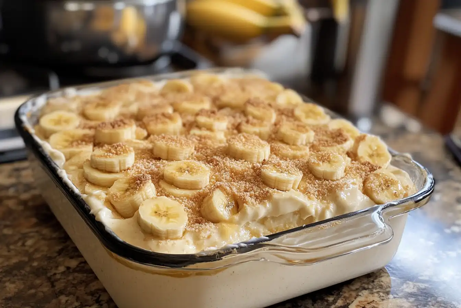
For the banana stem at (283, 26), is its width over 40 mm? No
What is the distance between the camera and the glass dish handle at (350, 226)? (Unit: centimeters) 51.7 cm
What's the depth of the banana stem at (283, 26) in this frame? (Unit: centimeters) 100.0 cm
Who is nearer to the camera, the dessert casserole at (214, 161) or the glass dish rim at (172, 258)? The glass dish rim
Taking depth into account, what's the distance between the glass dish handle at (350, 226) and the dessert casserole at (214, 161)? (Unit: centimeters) 12.4 cm
